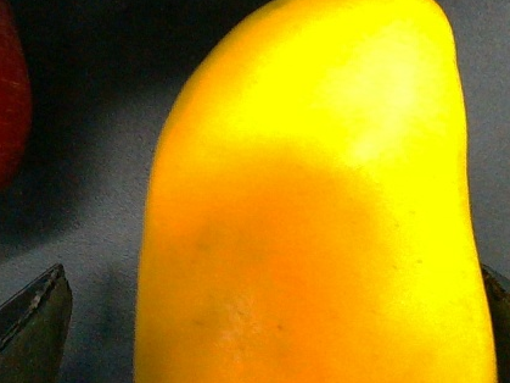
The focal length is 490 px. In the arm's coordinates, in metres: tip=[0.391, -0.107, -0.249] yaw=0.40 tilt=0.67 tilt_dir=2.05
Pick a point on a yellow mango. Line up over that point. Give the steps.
Yellow mango: pixel (317, 236)
Going straight down, the gripper lands at: (257, 276)
Error right in the picture ≈ 0.008 m
Error up in the picture ≈ 0.009 m
Picture right, in the arm's axes = (cos(yaw), sin(yaw)) = (cos(0.40), sin(0.40)) = (0.921, 0.389)
Picture up, in the arm's axes = (-sin(yaw), cos(yaw)) = (-0.389, 0.921)
Move = error right × picture right + error up × picture up = 0.008 × (0.921, 0.389) + 0.009 × (-0.389, 0.921) = (0.004, 0.011) m
New position = tip + move = (0.391, -0.107) + (0.004, 0.011) = (0.395, -0.096) m
Distance to move = √(0.004² + 0.011²) = 0.012 m
Lined up before moving (within 0.02 m)? 0.012 < 0.02, so yes
